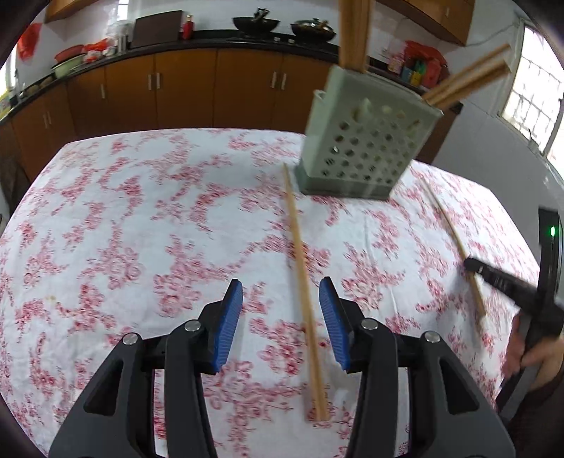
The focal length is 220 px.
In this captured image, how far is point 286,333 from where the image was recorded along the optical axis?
137mm

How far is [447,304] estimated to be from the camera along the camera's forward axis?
17.1cm

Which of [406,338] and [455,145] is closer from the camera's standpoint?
[406,338]

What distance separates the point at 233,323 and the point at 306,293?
76mm

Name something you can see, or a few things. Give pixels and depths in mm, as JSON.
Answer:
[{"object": "floral tabletop", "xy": [141, 218], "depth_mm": 175}, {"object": "loose chopstick", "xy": [303, 282], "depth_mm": 166}, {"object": "green perforated utensil holder", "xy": [363, 148], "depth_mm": 198}]

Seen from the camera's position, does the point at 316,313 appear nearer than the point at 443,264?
Yes

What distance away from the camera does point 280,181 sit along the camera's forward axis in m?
0.244

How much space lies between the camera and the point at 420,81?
4.160 ft

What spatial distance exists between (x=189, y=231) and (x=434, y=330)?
0.801 ft

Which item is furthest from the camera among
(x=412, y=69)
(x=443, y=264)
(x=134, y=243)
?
(x=412, y=69)

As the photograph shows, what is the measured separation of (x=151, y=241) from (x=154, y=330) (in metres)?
0.078

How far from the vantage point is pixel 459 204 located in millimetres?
327

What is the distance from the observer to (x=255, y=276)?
0.163 metres

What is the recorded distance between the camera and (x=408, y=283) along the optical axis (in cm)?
18.2

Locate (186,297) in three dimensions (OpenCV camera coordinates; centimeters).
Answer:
(-6.8, 4.9, 14.0)

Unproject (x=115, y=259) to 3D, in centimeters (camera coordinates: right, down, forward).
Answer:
(-14.0, 2.6, 14.3)

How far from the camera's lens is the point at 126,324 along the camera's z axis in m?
0.114

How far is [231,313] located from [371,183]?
0.215 meters
